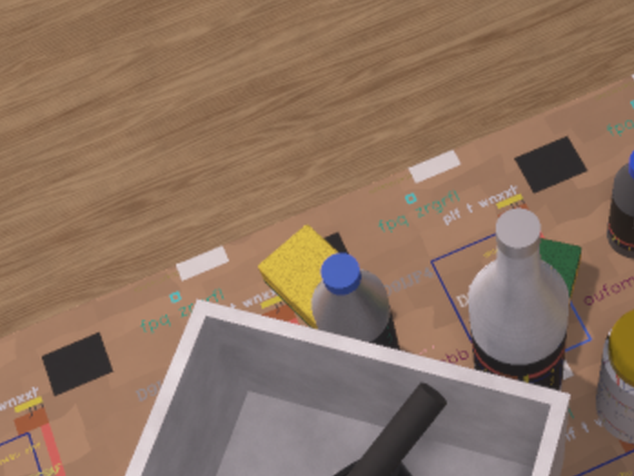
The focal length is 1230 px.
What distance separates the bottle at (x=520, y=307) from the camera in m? 0.876 m, roughly.
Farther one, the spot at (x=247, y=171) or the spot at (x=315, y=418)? Probably the spot at (x=247, y=171).
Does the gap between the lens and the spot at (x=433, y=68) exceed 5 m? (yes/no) No.
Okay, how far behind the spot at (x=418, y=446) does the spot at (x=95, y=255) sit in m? By about 1.010 m.
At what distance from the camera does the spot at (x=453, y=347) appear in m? The spot at (x=453, y=347) sits about 1.107 m away.
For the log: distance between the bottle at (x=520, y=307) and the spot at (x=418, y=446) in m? They're about 0.238 m apart.
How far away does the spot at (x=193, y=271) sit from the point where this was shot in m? 1.183 m from the camera.
